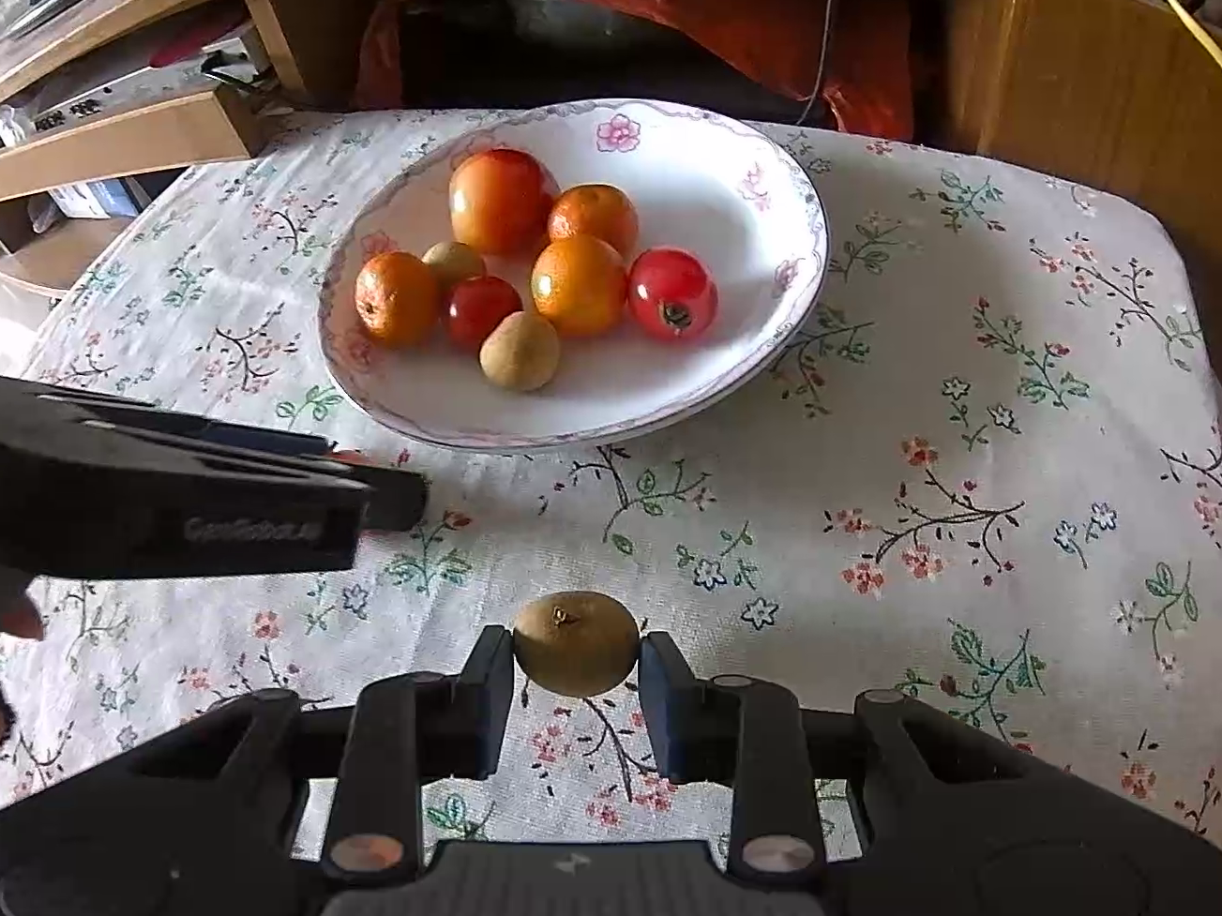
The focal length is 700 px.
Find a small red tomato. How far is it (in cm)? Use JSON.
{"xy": [671, 292], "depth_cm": 20.9}
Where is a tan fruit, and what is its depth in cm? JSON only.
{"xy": [573, 638], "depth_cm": 13.6}
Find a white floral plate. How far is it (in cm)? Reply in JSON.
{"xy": [708, 186], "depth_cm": 25.6}
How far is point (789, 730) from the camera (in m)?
0.080
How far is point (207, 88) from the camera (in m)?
0.336
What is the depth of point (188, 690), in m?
0.209
